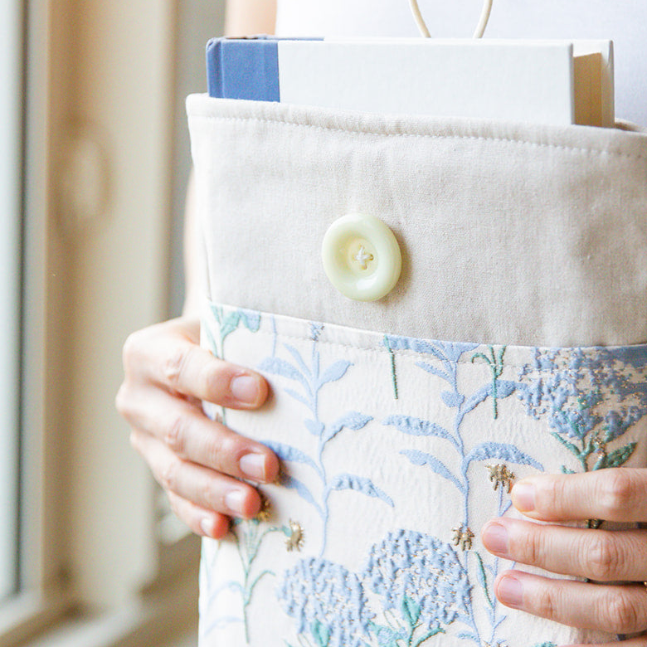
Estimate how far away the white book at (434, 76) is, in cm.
47.6
